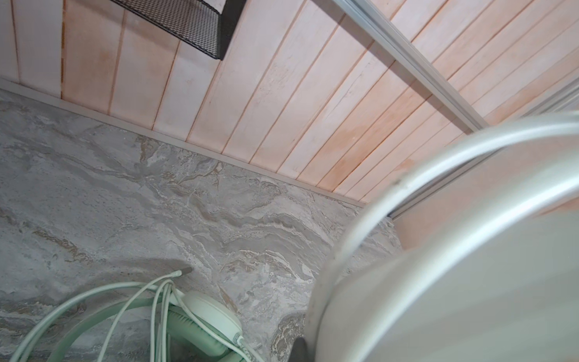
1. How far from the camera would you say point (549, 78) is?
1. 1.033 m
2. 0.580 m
2. 0.580 m
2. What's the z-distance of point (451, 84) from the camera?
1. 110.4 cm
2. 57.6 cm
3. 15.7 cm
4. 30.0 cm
2. 57.6 cm
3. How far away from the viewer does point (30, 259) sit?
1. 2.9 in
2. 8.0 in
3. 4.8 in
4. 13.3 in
4. 13.3 in
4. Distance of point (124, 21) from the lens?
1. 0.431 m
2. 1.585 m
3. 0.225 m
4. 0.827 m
1. 0.431 m
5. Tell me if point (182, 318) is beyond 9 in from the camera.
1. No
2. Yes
2. Yes
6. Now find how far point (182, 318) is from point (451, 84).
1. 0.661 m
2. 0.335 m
1. 0.661 m
